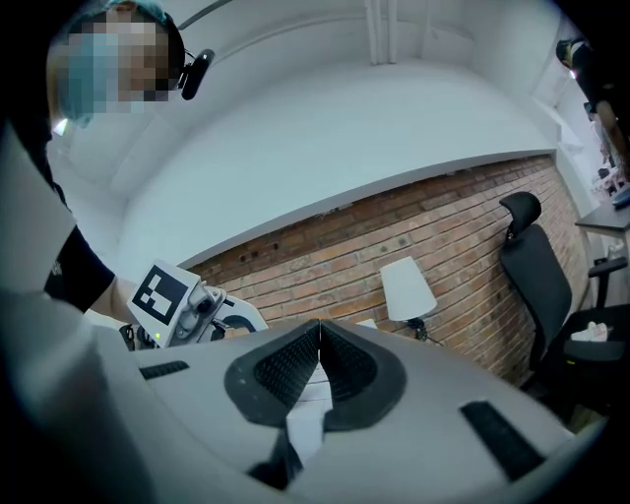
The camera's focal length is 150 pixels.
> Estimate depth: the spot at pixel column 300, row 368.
Its depth is about 7.8 cm.
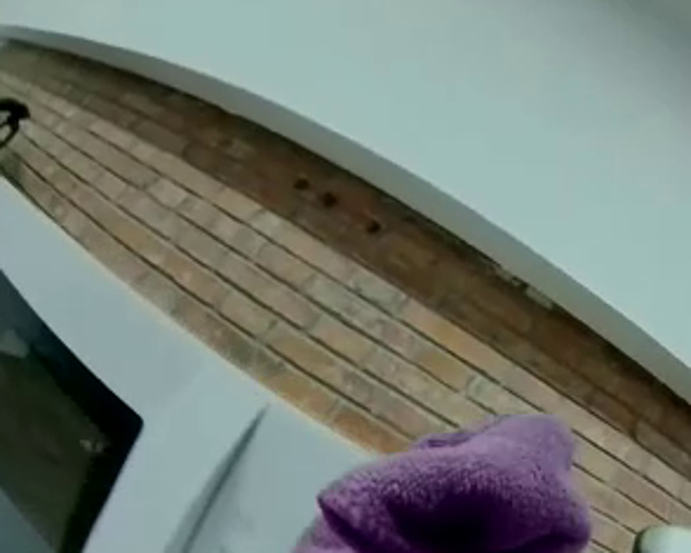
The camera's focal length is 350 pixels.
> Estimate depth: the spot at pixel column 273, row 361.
Its depth is about 66.5 cm.
